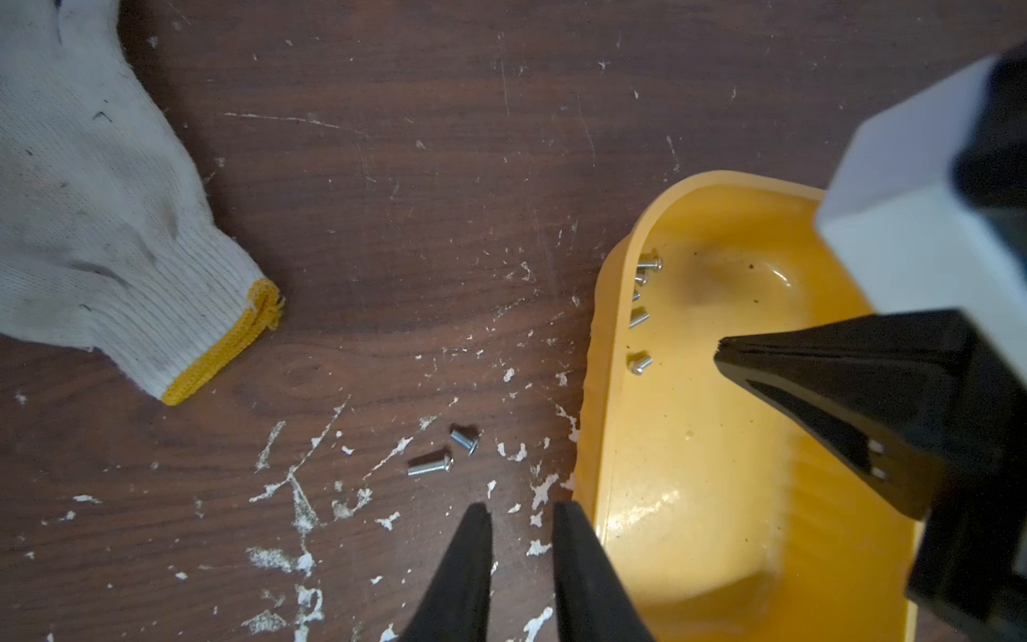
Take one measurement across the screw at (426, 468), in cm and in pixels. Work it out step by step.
Real size ≈ 2.4 cm
Edge pixels: (408, 475), (451, 460)
Size in the image = √((451 - 408)² + (475 - 460)²) = 46 px
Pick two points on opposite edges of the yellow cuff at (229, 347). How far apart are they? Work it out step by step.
Real size ≈ 6.5 cm
Edge pixels: (192, 394), (277, 290)
Size in the image = √((277 - 192)² + (394 - 290)²) = 134 px
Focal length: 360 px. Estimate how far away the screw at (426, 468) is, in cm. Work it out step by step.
Depth = focal length · real size / size in the image = 360 · 2.4 / 46 = 18.8 cm
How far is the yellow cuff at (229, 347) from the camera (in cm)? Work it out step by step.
Depth = focal length · real size / size in the image = 360 · 6.5 / 134 = 17.5 cm
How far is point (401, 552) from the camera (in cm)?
19.5
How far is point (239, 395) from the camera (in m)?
0.183
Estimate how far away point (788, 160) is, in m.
0.238
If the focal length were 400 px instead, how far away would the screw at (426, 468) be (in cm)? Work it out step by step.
Depth = focal length · real size / size in the image = 400 · 2.4 / 46 = 20.9 cm
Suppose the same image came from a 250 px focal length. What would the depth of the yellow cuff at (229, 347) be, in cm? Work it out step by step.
Depth = focal length · real size / size in the image = 250 · 6.5 / 134 = 12.1 cm
